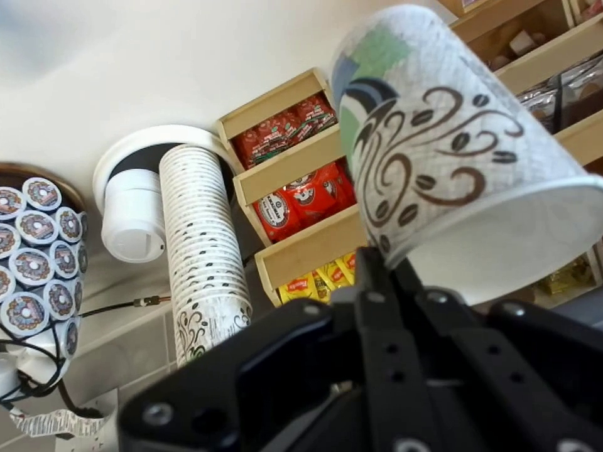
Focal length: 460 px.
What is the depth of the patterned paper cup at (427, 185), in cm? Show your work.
True size ≈ 6.6 cm
Opposite edges: (372, 244), (513, 96)
Size in pixels = √((513 - 372)² + (244 - 96)²) = 204 px
Distance from the camera = focal length × true size / size in pixels = 460 × 6.6 / 204 = 14.9 cm
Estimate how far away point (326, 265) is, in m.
0.48
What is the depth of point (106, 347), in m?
0.81
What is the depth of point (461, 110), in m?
0.14
